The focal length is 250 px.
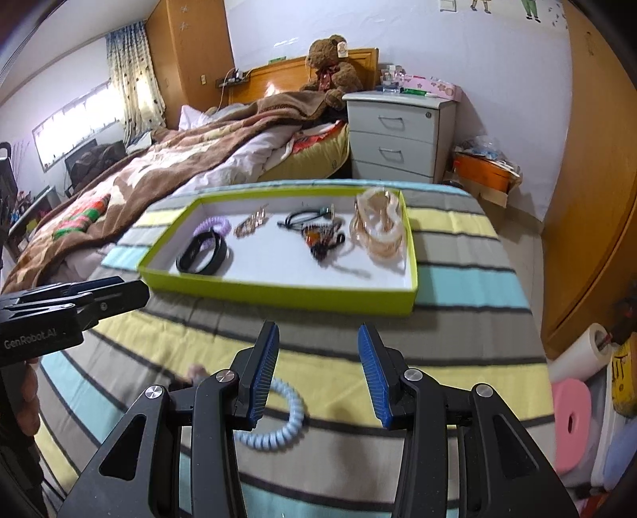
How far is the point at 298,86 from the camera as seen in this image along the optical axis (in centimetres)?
134.2

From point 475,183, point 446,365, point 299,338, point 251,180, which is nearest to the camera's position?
point 446,365

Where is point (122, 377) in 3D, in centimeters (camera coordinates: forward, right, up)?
(15.9, -18.2, -10.3)

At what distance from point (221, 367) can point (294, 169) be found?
82.0 centimetres

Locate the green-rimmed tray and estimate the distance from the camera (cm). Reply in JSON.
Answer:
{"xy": [279, 293], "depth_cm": 18.6}

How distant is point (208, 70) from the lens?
1.464 meters

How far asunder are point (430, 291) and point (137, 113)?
116.43 inches

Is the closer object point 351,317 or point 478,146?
point 351,317

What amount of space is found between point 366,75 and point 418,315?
1.357 meters

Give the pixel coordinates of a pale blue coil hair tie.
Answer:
[281, 418]

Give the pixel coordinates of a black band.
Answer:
[203,253]

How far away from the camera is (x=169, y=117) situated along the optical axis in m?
1.872

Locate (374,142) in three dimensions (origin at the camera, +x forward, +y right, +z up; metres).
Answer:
(0.899, 0.237, 0.518)

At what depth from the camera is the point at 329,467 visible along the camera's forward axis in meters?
0.112

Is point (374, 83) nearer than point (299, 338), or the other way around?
point (299, 338)

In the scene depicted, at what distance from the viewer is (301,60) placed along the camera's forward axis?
1184mm

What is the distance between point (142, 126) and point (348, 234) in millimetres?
2844

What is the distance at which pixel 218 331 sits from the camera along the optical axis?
0.630ft

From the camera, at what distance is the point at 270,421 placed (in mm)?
137

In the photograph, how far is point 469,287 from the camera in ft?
0.632

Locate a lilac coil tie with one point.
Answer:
(214, 224)
